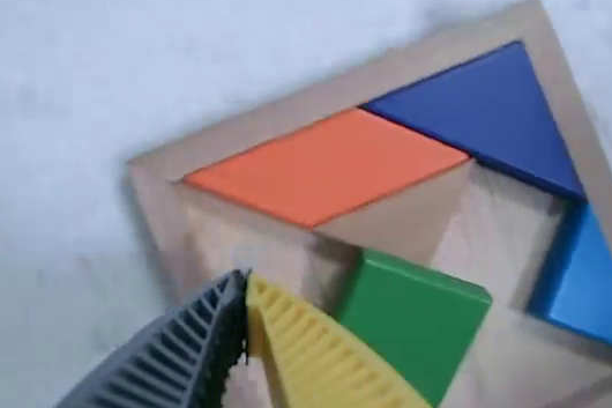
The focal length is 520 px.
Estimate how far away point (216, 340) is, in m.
0.10
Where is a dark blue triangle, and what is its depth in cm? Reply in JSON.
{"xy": [484, 109], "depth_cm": 13.9}
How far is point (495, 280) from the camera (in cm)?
14.8
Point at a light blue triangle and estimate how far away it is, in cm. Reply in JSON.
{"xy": [588, 282], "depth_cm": 14.0}
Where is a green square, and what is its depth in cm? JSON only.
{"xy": [415, 312], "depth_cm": 13.4}
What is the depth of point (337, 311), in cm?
14.0
